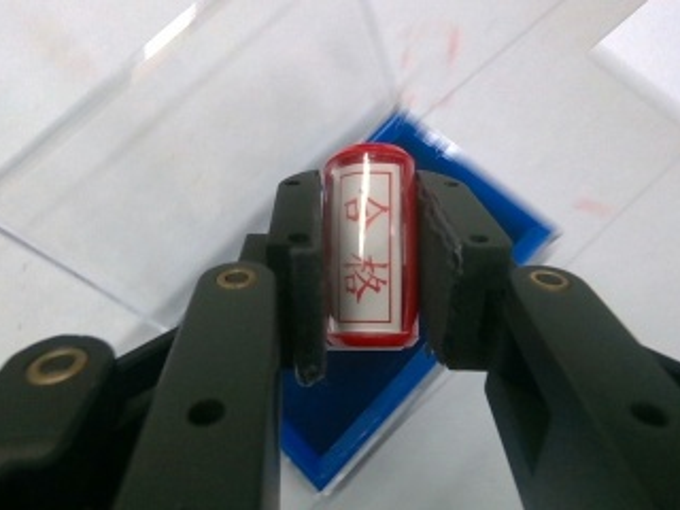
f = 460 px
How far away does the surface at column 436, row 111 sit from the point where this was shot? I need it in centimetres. 21.9
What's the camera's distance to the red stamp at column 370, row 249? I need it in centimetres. 10.4
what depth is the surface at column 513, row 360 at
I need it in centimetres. 8.0
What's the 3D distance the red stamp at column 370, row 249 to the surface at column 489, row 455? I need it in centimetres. 11.7
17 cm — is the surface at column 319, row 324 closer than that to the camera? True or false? True
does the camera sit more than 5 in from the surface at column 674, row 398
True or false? False
